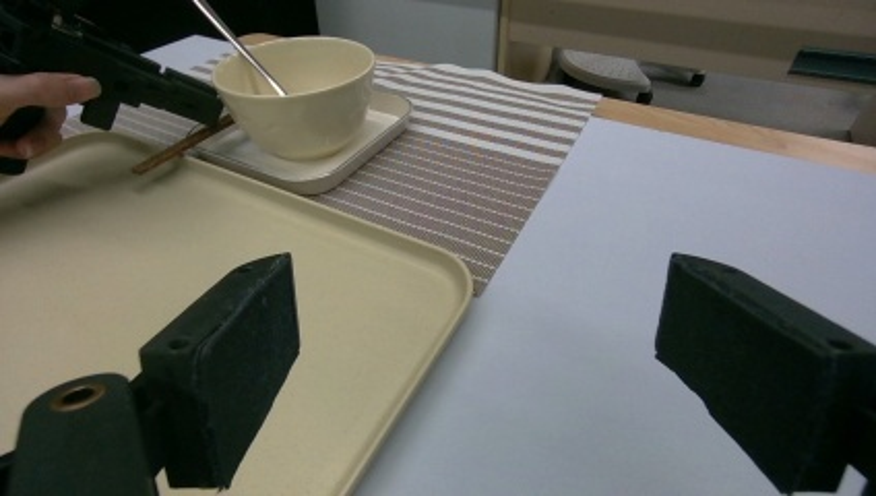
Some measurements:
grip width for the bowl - 10.0 cm
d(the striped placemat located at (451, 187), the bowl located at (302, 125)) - 11.5 cm
